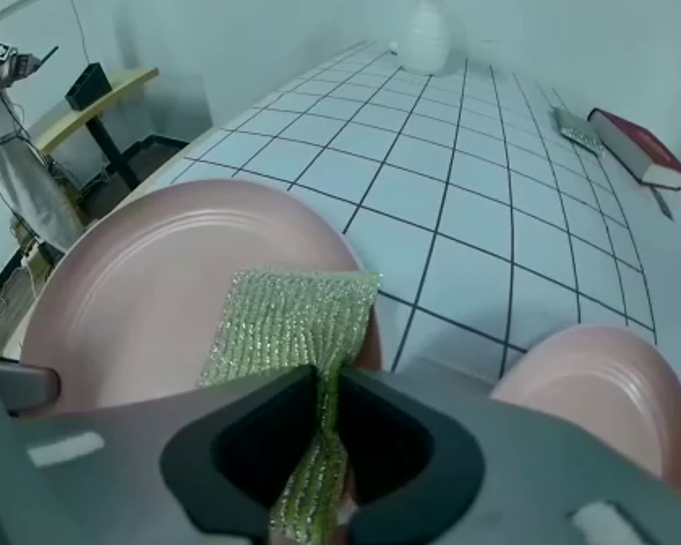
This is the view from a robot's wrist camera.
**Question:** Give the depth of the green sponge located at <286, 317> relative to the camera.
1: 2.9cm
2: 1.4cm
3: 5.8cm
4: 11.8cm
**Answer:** 4

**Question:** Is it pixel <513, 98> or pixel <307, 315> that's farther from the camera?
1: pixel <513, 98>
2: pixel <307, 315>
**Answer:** 1

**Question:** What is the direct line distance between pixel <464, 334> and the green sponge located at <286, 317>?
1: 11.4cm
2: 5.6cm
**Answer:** 1

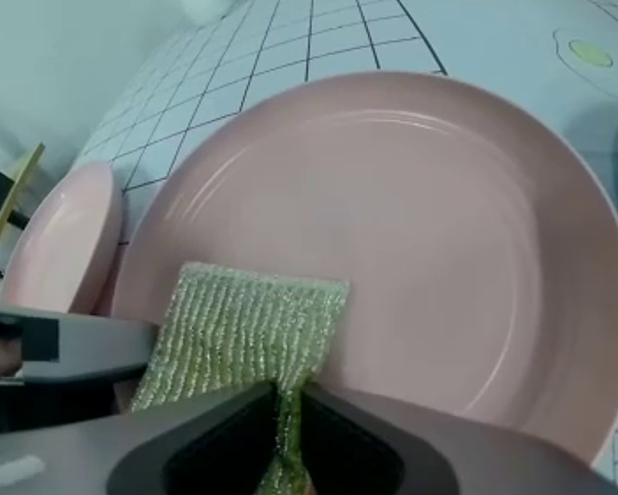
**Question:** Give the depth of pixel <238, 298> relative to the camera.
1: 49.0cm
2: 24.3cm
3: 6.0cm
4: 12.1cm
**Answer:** 4

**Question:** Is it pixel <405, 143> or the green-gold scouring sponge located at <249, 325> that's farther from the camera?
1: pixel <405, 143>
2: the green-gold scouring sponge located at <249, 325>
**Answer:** 1

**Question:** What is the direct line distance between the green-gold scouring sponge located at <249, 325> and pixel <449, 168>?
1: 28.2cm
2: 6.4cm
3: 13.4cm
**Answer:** 3

